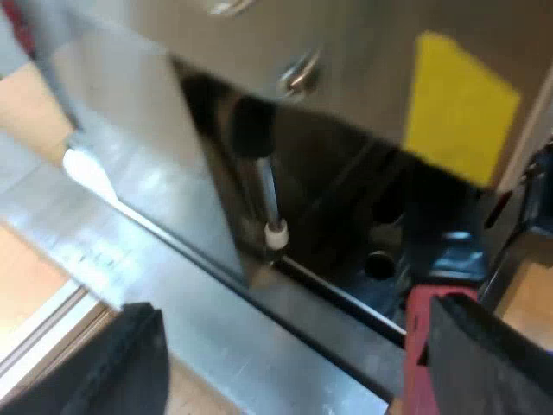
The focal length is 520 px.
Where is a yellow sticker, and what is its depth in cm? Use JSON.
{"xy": [462, 108], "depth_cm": 12.8}
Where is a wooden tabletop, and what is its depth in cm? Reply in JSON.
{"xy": [31, 277], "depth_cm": 37.3}
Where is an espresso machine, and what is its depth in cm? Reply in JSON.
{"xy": [259, 52], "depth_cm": 15.8}
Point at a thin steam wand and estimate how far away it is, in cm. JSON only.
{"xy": [266, 194], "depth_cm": 26.2}
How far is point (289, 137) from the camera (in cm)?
27.9
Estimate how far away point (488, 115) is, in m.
0.125
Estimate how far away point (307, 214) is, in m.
0.340
